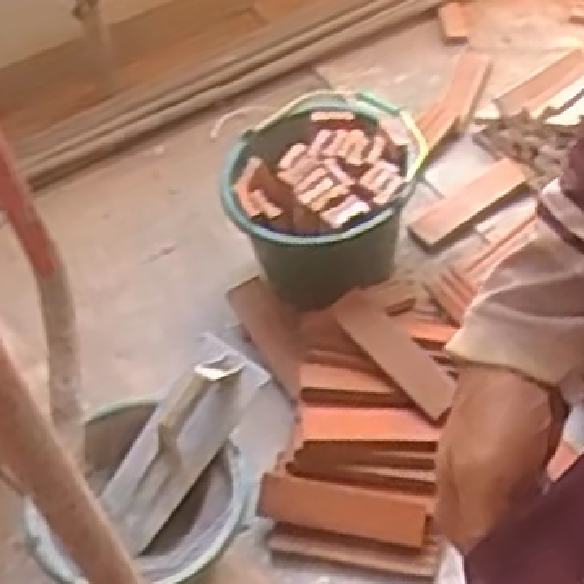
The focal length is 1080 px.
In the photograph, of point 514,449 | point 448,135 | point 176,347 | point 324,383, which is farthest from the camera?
point 448,135

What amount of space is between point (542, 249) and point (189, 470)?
96.3cm

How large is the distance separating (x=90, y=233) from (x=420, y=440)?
2.284 feet

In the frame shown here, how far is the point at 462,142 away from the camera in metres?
1.944

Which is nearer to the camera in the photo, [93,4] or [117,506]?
[117,506]

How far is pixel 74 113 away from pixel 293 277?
61.5cm

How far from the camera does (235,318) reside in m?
1.753

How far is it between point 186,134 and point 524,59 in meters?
0.670

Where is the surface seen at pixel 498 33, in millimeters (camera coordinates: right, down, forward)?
(412, -517, 2134)

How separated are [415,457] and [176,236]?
0.600 metres

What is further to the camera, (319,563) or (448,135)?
(448,135)

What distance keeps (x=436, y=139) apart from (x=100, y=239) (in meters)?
0.618

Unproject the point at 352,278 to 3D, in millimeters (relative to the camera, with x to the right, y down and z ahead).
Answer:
(98, -21, 1758)

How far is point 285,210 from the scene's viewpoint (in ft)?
5.177

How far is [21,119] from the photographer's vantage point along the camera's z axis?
201.9cm

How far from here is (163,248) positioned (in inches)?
72.42

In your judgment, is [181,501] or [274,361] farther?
[274,361]

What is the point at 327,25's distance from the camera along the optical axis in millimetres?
2123

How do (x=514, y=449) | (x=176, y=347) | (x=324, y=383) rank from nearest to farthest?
(x=514, y=449) < (x=324, y=383) < (x=176, y=347)

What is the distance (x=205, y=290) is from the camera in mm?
1795

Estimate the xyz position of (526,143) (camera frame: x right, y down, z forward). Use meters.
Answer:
(0.411, -0.260, 1.874)

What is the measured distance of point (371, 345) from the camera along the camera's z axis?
1.598 metres

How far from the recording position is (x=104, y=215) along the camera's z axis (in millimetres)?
1889
